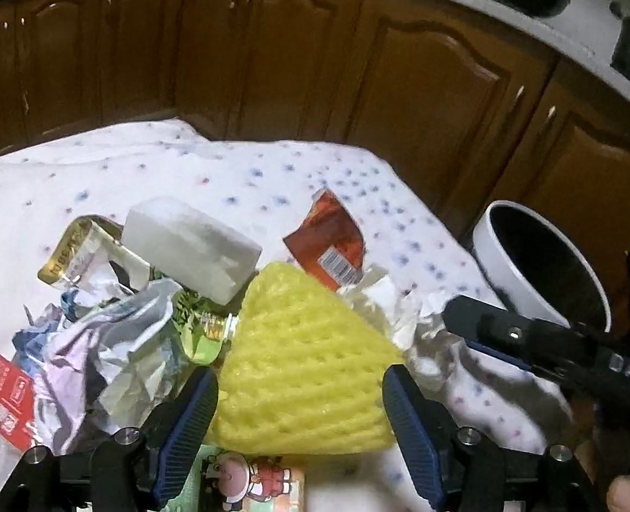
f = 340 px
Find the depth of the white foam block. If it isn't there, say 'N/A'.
The depth is 0.179 meters.
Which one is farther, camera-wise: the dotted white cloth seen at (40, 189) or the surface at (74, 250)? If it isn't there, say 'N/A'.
The dotted white cloth seen at (40, 189).
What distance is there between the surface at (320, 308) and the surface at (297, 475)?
I'd say 0.071 meters.
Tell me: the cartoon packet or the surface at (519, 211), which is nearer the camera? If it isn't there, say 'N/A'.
Going with the cartoon packet.
